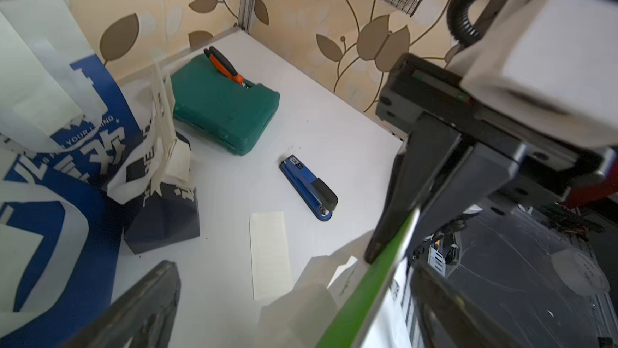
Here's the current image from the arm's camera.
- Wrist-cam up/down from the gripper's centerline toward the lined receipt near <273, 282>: down
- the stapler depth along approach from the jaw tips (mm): 326
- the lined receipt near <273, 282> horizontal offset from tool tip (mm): left by 38
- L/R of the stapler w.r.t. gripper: right
